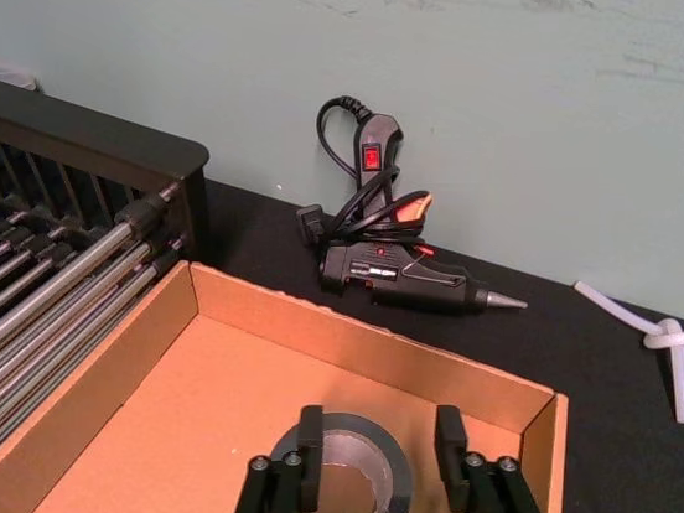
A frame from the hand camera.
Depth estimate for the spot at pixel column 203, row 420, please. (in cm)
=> Maybe 23.4 centimeters.
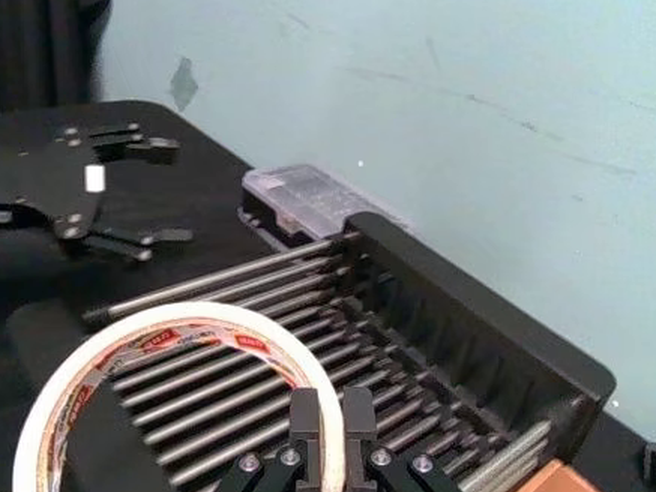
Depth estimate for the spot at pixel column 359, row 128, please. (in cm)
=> Maybe 57.1 centimeters.
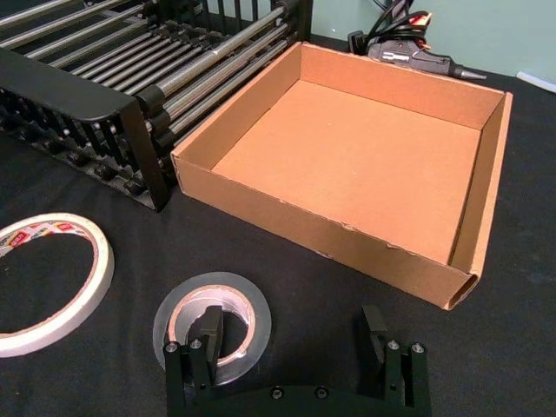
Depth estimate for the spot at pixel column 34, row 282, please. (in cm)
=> Maybe 21.3 centimeters.
